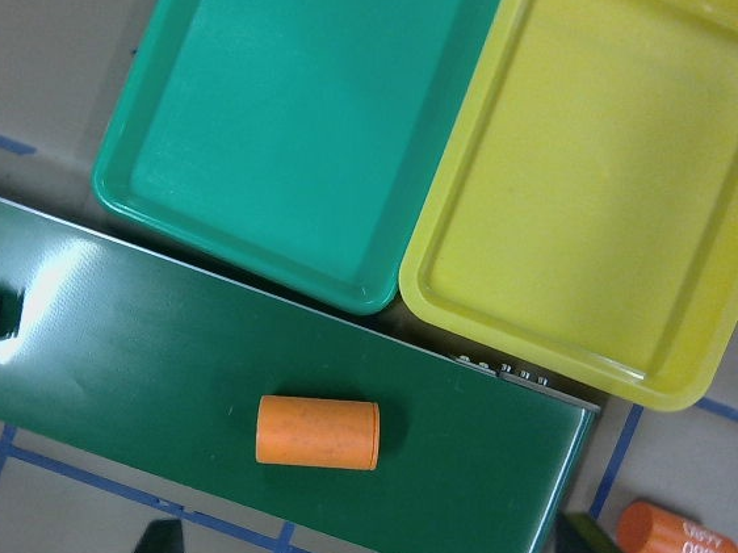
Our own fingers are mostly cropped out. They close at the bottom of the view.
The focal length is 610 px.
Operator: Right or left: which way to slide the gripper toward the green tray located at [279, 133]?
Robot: left
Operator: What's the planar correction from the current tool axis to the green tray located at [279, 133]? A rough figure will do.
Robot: left: 5cm; up: 17cm
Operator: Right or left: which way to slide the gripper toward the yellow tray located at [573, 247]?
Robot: right
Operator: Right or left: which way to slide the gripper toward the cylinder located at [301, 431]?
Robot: left
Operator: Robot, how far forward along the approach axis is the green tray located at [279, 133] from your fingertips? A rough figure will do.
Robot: 35cm
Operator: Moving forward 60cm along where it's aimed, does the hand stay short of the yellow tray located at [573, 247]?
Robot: no
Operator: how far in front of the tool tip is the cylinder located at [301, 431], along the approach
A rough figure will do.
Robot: 25cm
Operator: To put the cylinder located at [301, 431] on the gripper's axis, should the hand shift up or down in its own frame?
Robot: down
